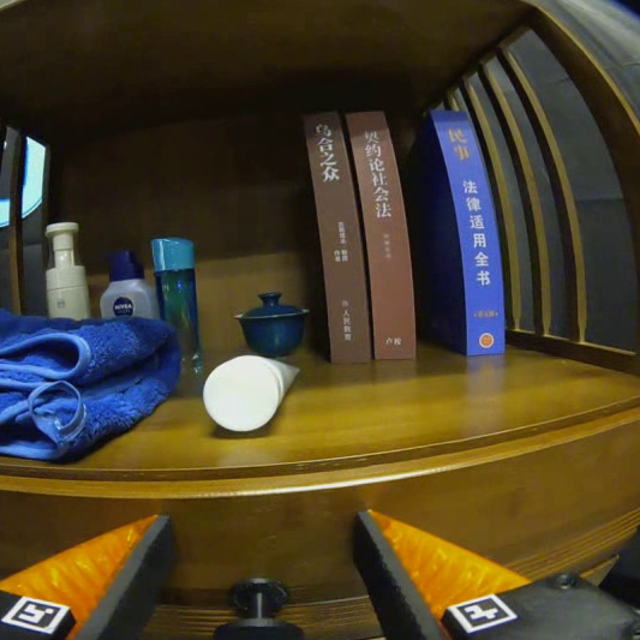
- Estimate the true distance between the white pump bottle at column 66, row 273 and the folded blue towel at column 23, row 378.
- about 22.8 centimetres
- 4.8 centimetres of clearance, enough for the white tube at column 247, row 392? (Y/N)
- Y
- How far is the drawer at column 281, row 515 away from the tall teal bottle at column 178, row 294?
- about 27.2 centimetres
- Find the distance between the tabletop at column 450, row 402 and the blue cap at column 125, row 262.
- about 33.3 centimetres
